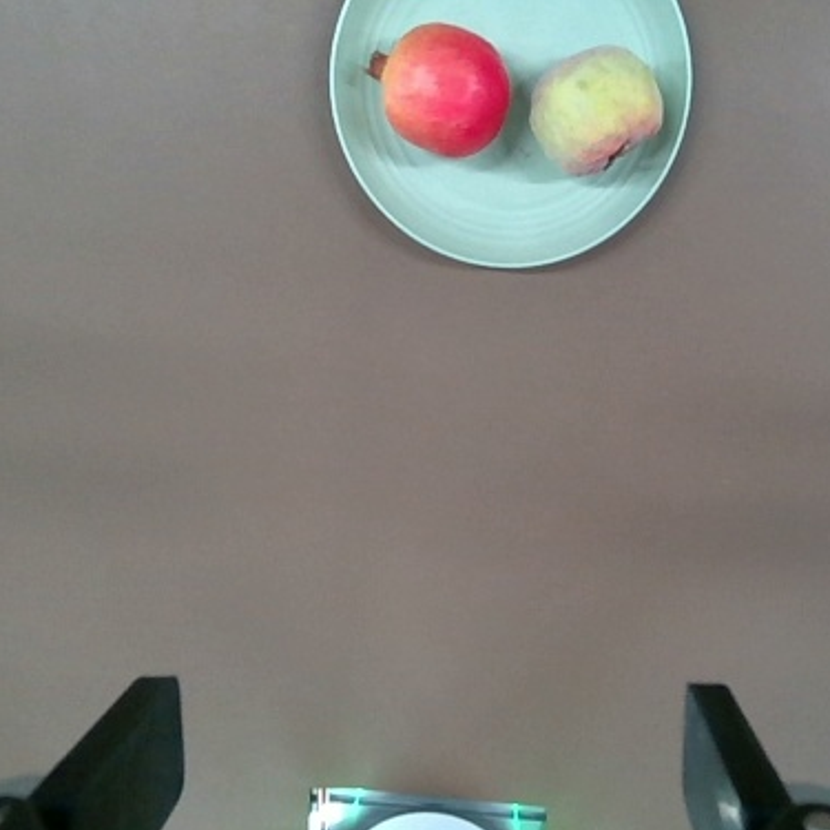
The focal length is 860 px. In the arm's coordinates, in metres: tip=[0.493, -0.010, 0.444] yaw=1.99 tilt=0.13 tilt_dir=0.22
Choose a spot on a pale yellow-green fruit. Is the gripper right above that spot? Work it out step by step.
Pale yellow-green fruit: pixel (596, 105)
Where the gripper would land: (491, 320)
Gap right in the picture ≈ 0.062 m
Gap up in the picture ≈ 0.135 m
Picture right, in the arm's axes = (cos(yaw), sin(yaw)) = (cos(1.99), sin(1.99)) = (-0.407, 0.913)
Picture up, in the arm's axes = (-sin(yaw), cos(yaw)) = (-0.913, -0.407)
Move = gap right × picture right + gap up × picture up = 0.062 × (-0.407, 0.913) + 0.135 × (-0.913, -0.407) = (-0.148, 0.002) m
Target = tip + move = (0.493, -0.010) + (-0.148, 0.002) = (0.345, -0.008) m
Distance to move = √((-0.148)² + 0.002²) = 0.148 m
Lined up (within 0.02 m)? 0.148 ≥ 0.02, so no
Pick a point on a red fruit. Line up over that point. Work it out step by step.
Red fruit: pixel (443, 76)
Where the gripper would land: (491, 320)
Gap right in the picture ≈ -0.024 m
Gap up in the picture ≈ 0.152 m
Picture right, in the arm's axes = (cos(yaw), sin(yaw)) = (cos(1.99), sin(1.99)) = (-0.407, 0.913)
Picture up, in the arm's axes = (-sin(yaw), cos(yaw)) = (-0.913, -0.407)
Move = gap right × picture right + gap up × picture up = -0.024 × (-0.407, 0.913) + 0.152 × (-0.913, -0.407) = (-0.129, -0.084) m
Target = tip + move = (0.493, -0.010) + (-0.129, -0.084) = (0.364, -0.094) m
Distance to move = √((-0.129)² + (-0.084)²) = 0.154 m
Lined up to begin with (within 0.02 m)? 0.154 ≥ 0.02, so no
